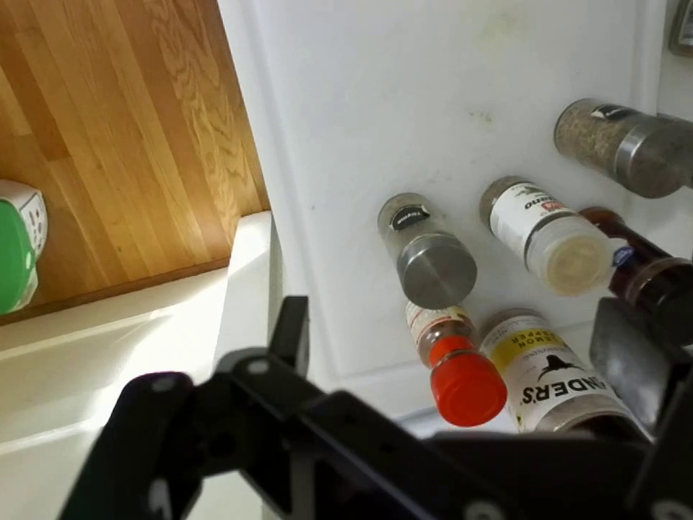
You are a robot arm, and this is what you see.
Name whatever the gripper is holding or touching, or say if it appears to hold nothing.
Apparently nothing
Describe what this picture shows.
A black robotic gripper is near several spice jars and bottles on a white surface, with a wooden floor visible at the upper left.
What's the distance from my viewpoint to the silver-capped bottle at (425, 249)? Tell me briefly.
Close to 30.3 cm.
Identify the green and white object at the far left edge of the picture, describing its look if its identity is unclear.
A partly visible green and white item
